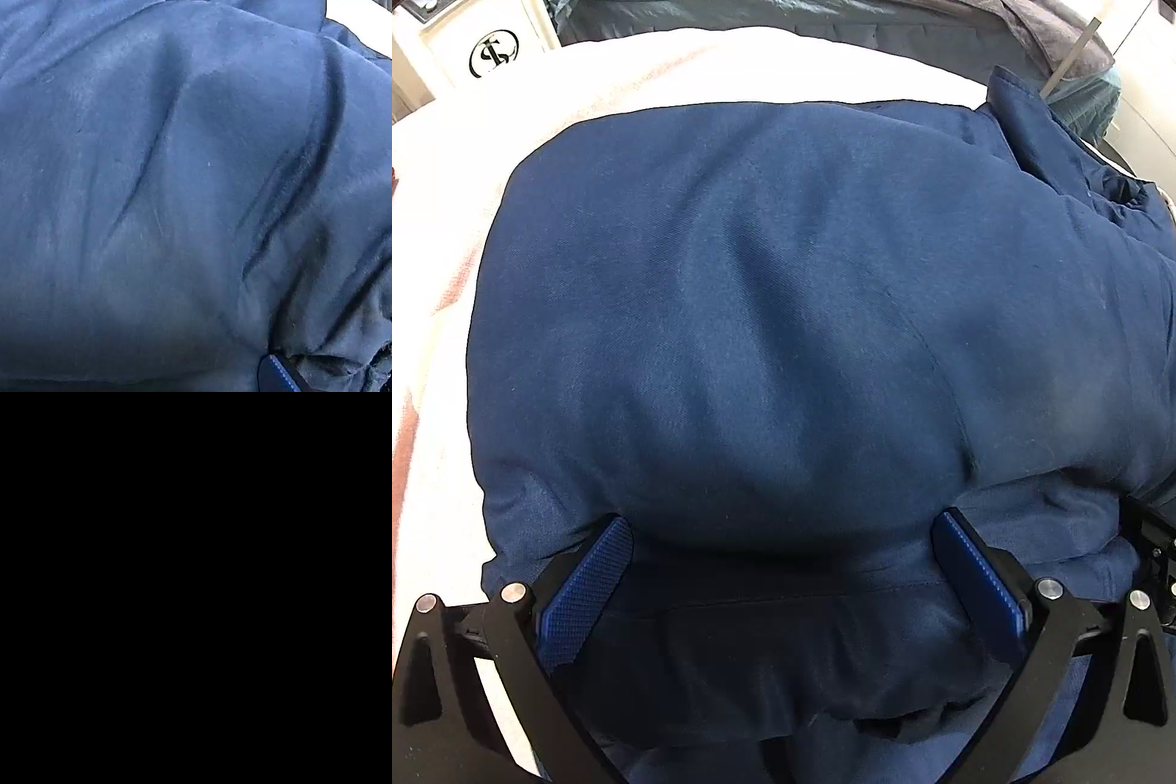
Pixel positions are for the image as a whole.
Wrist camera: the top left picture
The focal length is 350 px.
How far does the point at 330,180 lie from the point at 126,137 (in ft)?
0.189

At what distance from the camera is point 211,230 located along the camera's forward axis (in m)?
0.093

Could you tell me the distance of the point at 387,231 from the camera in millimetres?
97

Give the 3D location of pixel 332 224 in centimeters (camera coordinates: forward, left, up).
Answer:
(9.4, -3.9, -0.6)

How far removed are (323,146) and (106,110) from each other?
62mm

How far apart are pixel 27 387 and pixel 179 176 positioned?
7.7 centimetres

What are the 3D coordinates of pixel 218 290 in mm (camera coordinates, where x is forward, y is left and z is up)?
(93, -6, -25)

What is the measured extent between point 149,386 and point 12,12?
0.446 ft

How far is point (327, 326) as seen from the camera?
94mm

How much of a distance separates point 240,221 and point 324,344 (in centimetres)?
4.5

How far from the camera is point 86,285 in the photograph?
8.4 centimetres

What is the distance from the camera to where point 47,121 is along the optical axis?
9.0 cm

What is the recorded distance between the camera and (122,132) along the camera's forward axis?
9.3 centimetres

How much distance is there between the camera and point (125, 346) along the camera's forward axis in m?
0.086

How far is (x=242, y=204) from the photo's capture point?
0.097m

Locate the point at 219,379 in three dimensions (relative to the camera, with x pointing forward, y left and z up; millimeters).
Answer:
(94, -9, -53)

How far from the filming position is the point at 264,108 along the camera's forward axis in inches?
3.85

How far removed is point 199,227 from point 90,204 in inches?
1.13
